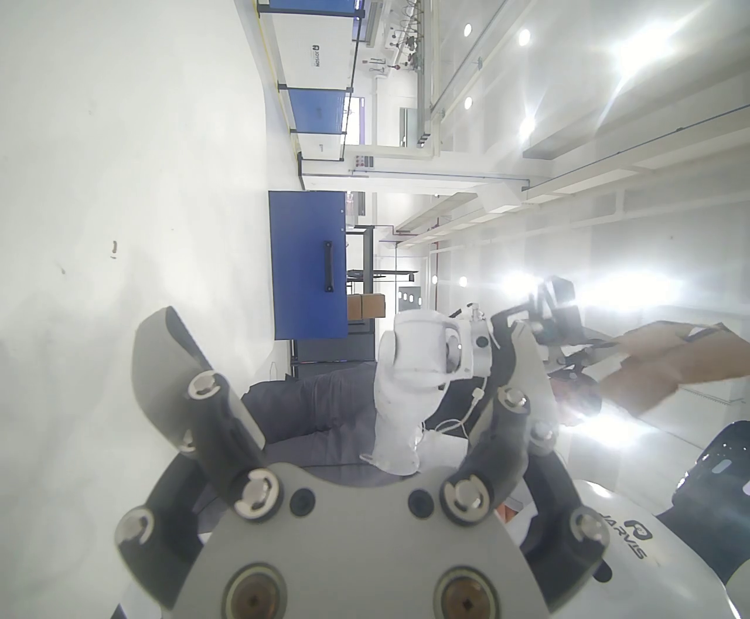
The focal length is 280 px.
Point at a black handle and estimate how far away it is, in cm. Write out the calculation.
Pixel: (326, 244)
Endpoints: (328, 240), (329, 292)
Apparent size = √((329 − 328)² + (292 − 240)²) = 52 px
True size ≈ 13.7 cm
Depth = focal length × true size / apparent size = 280 × 13.7 / 52 = 73.8 cm
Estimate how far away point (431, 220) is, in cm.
786.0
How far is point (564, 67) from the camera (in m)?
3.870
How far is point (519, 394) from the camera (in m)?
0.085
